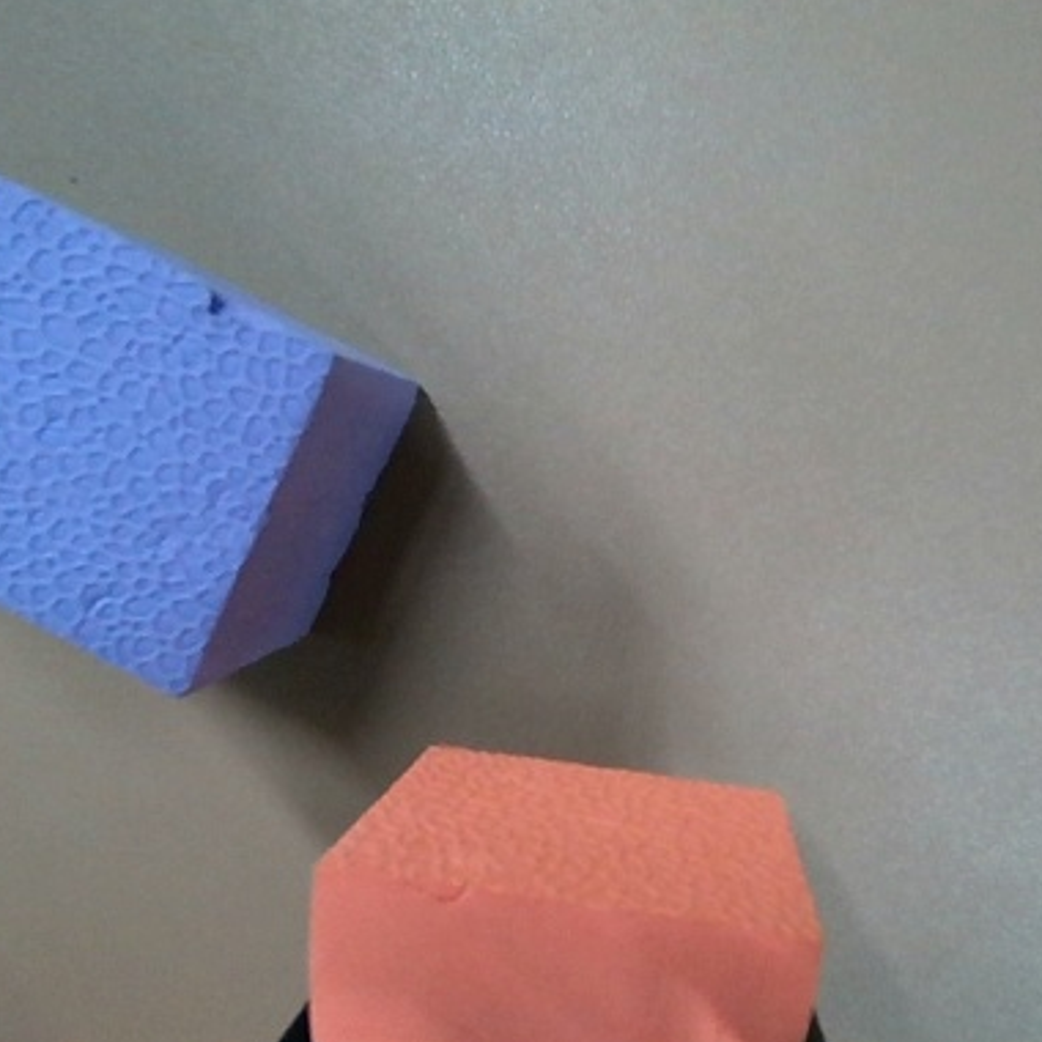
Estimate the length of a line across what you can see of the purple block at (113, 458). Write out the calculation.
Actual size ~ 6.0 cm
Edges: (30, 620), (207, 277)
Apparent size = sqrt((207 - 30)**2 + (620 - 277)**2) = 386 px
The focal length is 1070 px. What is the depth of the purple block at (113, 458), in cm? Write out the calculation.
Distance from the camera = focal length * actual size / apparent size = 1070 * 6.0 / 386 = 16.6 cm
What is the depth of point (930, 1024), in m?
0.23
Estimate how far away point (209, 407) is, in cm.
15.8
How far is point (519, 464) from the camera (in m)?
0.22
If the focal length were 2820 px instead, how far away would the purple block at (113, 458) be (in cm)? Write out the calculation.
Distance from the camera = focal length * actual size / apparent size = 2820 * 6.0 / 386 = 43.8 cm
